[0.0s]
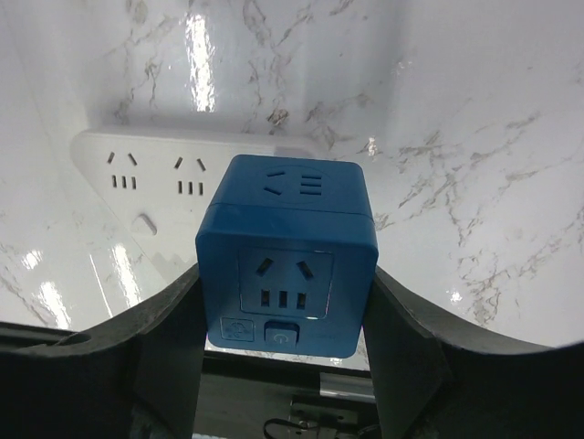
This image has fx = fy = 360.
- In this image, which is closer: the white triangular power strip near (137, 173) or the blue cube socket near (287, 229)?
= blue cube socket
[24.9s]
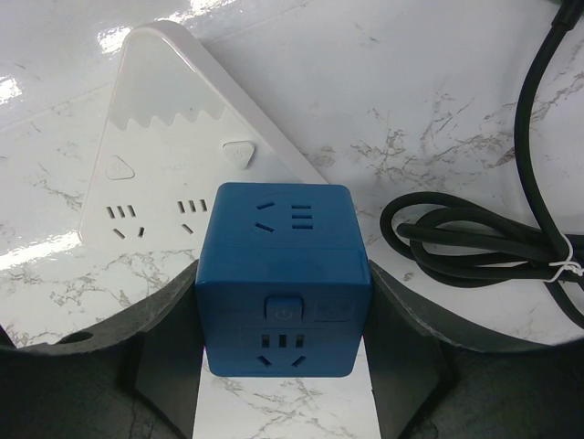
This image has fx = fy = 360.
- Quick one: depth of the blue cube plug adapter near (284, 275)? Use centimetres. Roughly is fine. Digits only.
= 12
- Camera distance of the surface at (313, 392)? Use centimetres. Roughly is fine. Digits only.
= 28
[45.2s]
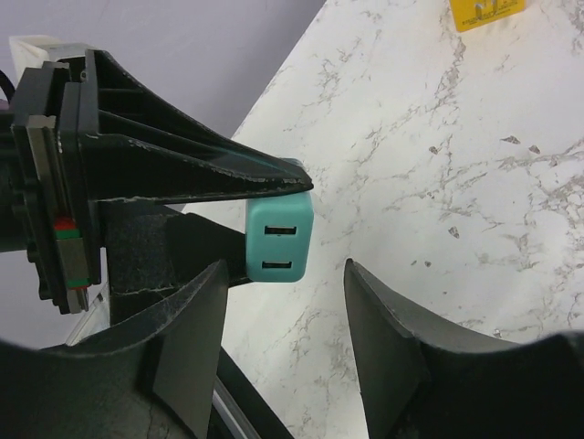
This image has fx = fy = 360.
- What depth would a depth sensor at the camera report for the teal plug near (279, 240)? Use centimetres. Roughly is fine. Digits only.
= 14
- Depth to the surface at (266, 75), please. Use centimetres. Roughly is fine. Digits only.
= 58
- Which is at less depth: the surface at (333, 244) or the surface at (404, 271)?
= surface at (404, 271)
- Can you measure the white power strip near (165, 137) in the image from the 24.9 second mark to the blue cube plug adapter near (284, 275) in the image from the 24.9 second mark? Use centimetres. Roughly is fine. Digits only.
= 10
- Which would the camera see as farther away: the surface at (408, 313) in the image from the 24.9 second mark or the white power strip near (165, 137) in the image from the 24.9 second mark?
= white power strip near (165, 137) in the image from the 24.9 second mark
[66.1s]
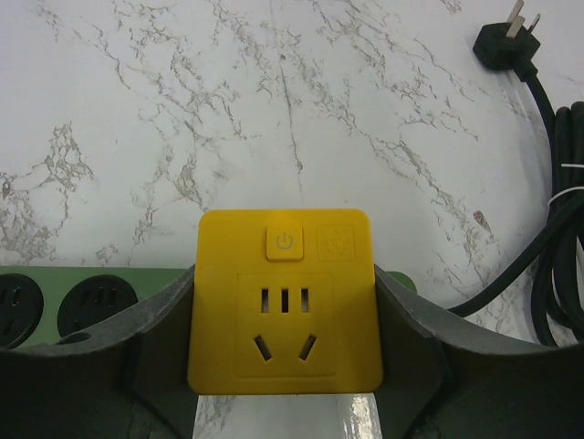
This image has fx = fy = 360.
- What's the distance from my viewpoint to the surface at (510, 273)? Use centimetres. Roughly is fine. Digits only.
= 20
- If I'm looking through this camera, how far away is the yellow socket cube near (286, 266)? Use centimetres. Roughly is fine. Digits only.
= 12
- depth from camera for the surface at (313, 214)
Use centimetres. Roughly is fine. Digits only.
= 12
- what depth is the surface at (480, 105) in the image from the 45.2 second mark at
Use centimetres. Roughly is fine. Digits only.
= 32
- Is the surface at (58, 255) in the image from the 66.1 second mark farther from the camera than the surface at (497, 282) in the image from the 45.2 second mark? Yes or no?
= no
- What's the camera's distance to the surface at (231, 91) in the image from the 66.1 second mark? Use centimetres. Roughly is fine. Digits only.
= 25
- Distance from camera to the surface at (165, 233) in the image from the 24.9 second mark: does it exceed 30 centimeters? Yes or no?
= no
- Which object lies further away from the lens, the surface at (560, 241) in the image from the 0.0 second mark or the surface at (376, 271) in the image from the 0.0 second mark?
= surface at (560, 241) in the image from the 0.0 second mark
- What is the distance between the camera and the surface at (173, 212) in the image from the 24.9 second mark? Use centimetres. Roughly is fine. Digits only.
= 19
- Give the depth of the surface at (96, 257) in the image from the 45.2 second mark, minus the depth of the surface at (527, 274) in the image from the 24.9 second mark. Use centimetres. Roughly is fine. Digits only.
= -7
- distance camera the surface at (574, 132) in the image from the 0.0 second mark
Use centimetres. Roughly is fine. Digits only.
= 20
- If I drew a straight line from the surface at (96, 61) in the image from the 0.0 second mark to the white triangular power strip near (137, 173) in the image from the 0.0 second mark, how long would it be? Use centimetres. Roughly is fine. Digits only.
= 7
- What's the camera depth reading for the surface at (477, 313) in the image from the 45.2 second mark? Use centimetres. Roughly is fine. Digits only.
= 26
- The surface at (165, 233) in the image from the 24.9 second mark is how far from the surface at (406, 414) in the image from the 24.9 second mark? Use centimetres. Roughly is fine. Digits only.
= 16
